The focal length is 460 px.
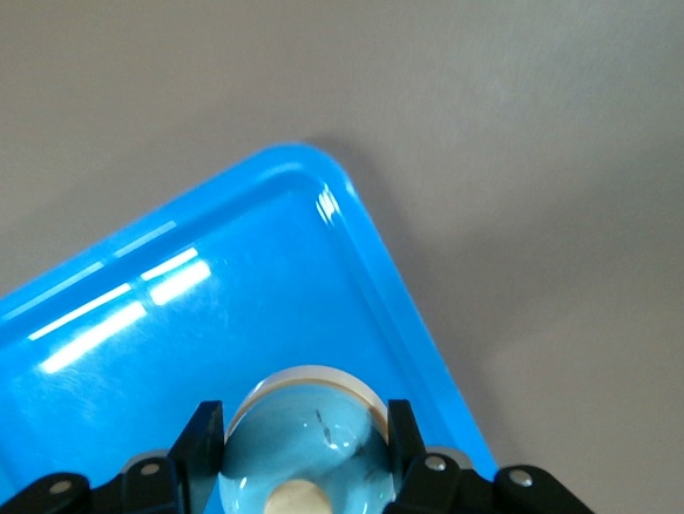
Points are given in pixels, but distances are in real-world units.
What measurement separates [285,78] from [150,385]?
214 millimetres

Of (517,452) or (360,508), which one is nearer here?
(360,508)

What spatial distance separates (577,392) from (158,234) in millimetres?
265

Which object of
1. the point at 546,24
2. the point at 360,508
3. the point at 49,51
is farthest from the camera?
the point at 49,51

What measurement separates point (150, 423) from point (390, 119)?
0.25 meters

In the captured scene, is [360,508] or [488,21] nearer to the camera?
[360,508]

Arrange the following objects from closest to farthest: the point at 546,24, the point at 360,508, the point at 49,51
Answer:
the point at 360,508 < the point at 546,24 < the point at 49,51

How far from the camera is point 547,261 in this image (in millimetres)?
270

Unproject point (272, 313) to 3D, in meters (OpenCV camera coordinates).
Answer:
(-0.043, 0.035, 0.282)

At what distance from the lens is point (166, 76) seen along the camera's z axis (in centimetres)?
27.2

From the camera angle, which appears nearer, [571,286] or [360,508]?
[360,508]

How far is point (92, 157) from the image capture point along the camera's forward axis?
0.922 ft

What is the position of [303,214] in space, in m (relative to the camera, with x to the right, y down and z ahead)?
(-0.023, -0.026, 0.273)

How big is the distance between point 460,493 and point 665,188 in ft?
0.79

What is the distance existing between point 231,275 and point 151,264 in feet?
0.16

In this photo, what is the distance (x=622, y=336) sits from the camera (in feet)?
0.89

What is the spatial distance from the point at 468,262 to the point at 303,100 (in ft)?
0.45

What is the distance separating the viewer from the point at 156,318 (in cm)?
28.9

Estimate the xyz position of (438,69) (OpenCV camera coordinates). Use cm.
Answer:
(5.5, -10.8, 26.1)

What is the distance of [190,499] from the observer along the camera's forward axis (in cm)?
12.0

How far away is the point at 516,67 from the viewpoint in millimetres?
257

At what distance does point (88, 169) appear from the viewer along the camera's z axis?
282mm

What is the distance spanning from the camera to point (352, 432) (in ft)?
0.45
